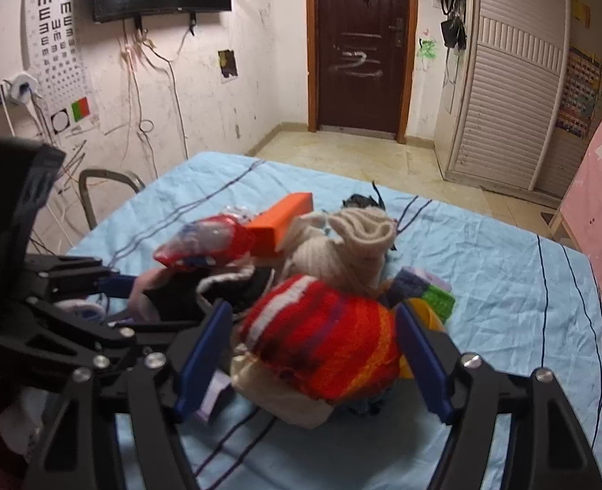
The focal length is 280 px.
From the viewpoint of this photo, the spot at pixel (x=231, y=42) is 4.7 feet away.
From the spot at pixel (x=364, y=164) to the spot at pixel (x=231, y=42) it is 4.3 feet.
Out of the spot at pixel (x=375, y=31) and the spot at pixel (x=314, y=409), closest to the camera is the spot at pixel (x=314, y=409).
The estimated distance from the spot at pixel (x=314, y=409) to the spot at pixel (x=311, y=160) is 6.7 feet.
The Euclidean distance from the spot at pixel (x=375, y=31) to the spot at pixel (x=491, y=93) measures 3.7 feet.
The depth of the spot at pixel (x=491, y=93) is 4.2 feet.
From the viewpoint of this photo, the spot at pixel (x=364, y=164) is 6.5 feet away.
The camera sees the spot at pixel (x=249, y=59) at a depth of 5.6 feet.
